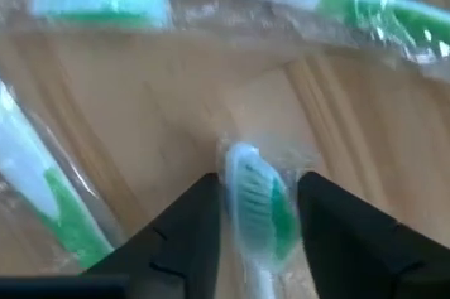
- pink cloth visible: Nope
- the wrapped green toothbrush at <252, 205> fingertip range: 0.9cm
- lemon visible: Nope
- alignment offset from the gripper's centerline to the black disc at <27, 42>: Black disc not found
